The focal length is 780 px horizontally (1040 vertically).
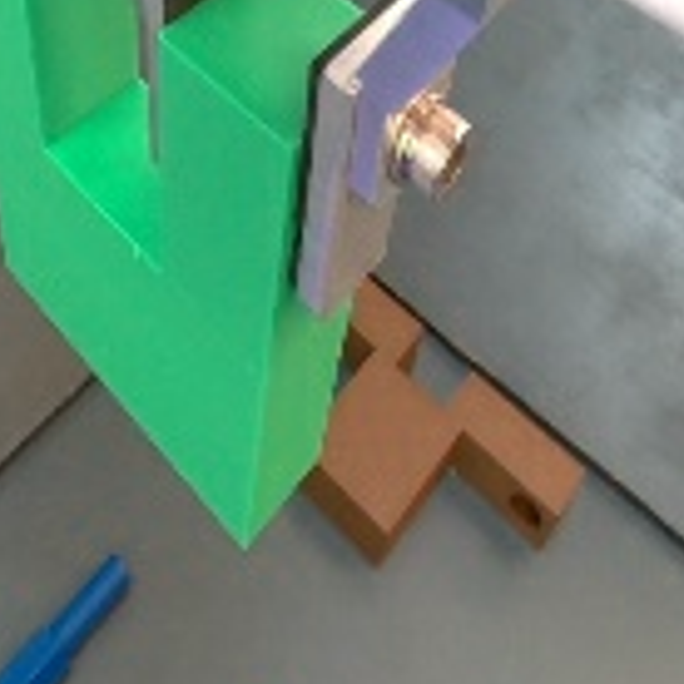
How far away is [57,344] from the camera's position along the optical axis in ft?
1.452

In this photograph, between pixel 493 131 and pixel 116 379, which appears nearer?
pixel 116 379

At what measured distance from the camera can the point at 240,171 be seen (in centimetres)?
14.0

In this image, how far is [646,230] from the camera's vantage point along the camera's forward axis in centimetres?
44.4

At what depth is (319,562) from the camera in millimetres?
429

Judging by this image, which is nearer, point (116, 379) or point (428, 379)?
point (116, 379)

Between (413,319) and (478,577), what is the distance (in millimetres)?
119

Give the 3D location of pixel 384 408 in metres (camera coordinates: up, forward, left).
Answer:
(-0.028, 0.447, -0.022)

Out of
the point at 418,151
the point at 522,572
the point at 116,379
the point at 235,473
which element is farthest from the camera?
the point at 522,572

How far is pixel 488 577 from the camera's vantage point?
17.39 inches

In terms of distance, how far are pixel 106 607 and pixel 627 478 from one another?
29.7cm

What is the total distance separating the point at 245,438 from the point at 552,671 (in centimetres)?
29.4

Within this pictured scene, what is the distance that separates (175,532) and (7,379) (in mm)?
117

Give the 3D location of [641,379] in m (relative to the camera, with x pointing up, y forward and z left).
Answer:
(-0.016, 0.467, -0.166)

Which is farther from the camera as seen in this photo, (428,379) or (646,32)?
(428,379)

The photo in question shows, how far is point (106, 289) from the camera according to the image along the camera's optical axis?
19.7 centimetres

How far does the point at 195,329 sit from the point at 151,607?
259 millimetres

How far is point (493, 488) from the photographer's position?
0.454m

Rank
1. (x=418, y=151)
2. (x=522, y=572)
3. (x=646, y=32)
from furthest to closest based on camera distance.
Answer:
(x=522, y=572), (x=646, y=32), (x=418, y=151)

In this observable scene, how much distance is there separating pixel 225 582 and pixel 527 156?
0.807ft

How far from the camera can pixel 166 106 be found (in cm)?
14.6

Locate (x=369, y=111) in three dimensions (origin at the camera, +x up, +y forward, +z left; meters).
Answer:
(0.026, 0.120, -0.004)

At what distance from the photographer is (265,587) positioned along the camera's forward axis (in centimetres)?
41.7
